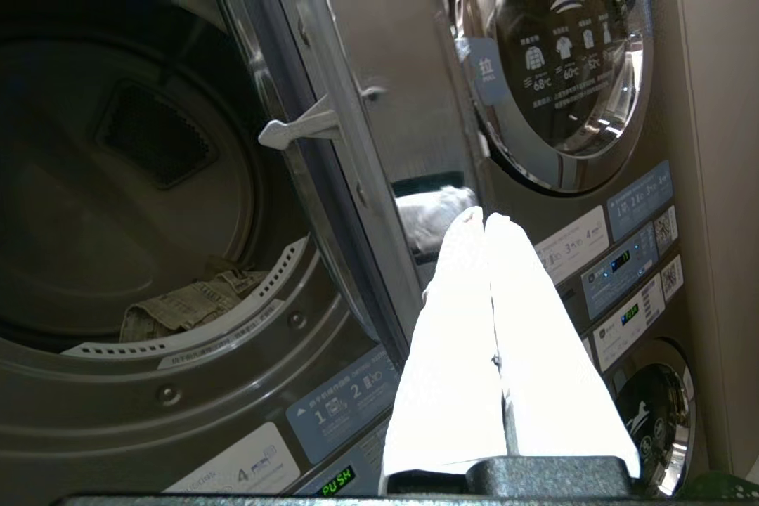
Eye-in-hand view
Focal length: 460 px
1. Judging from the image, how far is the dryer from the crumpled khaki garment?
Approximately 0.161m
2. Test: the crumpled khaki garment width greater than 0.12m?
No
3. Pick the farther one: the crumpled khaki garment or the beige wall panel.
The beige wall panel
